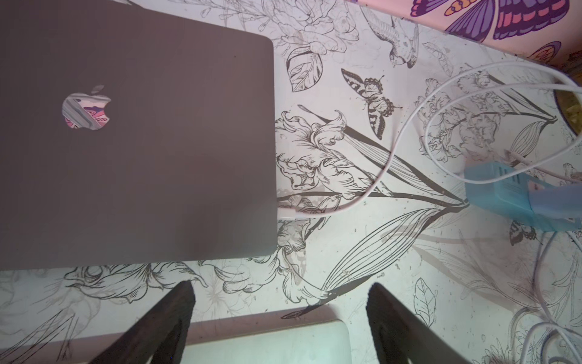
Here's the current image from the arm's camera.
Is the matte dark-grey laptop at pixel column 135, row 136 positioned to the left or right of the gripper in this frame?
left
How much space is there between your fingertips and the slim white plug at pixel column 285, row 217? Measure in cm.
approximately 9.9 cm
Robot self-check: advance 20 cm in gripper direction; still short of the matte dark-grey laptop at pixel column 135, row 136? Write 1 for yes and 0 for no.
0
